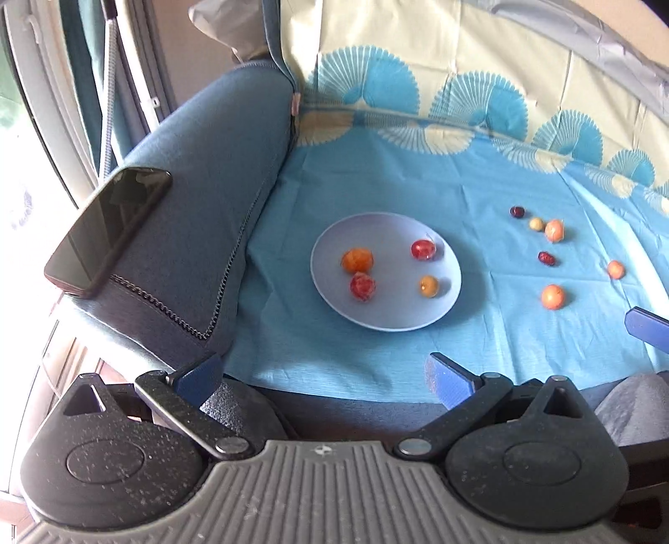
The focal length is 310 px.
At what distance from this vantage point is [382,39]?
530mm

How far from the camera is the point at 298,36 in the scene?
544 mm

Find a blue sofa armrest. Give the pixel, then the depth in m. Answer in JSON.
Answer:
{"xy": [209, 176], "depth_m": 0.344}

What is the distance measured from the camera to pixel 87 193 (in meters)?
0.830

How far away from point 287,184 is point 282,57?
0.343 metres

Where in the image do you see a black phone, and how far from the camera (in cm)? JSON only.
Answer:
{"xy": [109, 226], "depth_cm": 23.8}

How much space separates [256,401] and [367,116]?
25.38 inches

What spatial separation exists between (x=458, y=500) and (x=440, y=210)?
513 millimetres

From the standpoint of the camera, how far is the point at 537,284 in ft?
1.307

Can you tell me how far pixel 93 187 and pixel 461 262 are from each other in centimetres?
113.9

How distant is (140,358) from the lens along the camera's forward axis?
253mm

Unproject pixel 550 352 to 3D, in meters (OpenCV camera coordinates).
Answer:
(0.298, 0.099, 0.328)

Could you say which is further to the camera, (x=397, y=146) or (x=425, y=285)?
(x=397, y=146)

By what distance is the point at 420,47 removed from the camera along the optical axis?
1.737 ft

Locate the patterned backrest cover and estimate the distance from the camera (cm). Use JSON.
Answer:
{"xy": [460, 84], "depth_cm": 57.0}

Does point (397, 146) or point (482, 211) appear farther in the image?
point (397, 146)

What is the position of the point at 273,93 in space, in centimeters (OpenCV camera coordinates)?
(-10.6, -37.2, 54.0)

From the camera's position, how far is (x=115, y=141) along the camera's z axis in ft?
2.100

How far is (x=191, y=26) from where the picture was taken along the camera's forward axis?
648 millimetres

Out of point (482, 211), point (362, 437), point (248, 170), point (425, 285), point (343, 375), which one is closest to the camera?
point (362, 437)

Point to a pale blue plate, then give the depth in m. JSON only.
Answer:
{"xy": [376, 310], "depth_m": 0.370}
